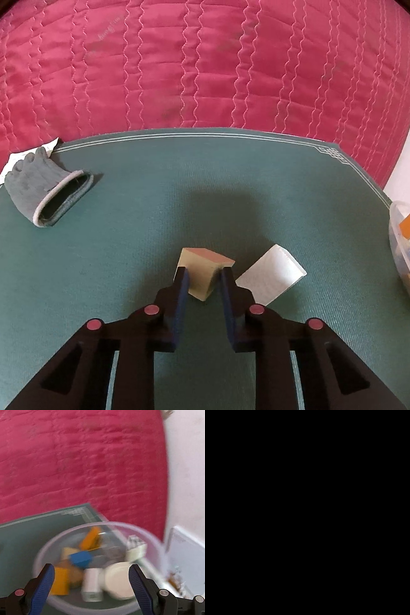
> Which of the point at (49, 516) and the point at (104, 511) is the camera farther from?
the point at (104, 511)
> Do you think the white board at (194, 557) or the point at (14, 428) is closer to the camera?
the point at (14, 428)
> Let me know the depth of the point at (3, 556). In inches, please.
10.0 in
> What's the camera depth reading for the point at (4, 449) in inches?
15.0 in
